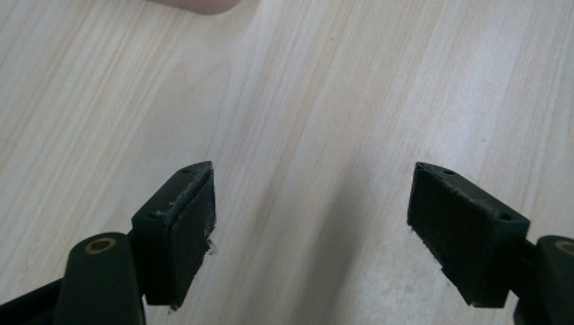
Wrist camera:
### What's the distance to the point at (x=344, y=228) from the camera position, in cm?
13.4 cm

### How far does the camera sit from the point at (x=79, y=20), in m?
0.153 m

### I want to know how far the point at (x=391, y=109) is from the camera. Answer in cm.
13.9 cm

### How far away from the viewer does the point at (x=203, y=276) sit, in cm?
13.4 cm

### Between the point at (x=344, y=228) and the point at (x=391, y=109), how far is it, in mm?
60 mm

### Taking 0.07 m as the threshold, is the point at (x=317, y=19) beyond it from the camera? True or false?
true

